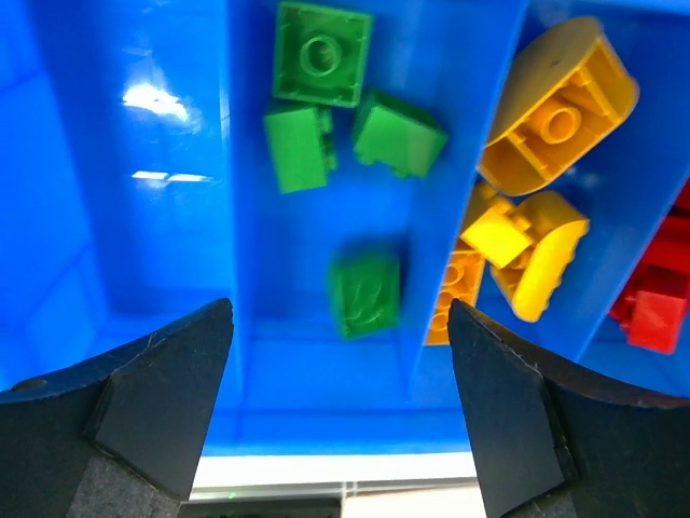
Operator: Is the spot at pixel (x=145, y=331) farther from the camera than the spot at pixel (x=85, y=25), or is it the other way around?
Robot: the spot at pixel (x=145, y=331)
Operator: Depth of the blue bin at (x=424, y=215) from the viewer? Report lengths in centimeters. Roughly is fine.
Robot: about 20 centimeters
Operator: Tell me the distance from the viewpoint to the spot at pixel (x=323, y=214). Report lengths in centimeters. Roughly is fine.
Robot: about 22 centimeters
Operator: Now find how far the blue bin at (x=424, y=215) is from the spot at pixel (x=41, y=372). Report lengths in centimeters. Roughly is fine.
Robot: about 18 centimeters
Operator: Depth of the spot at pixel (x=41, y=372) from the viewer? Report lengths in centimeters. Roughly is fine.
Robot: about 17 centimeters
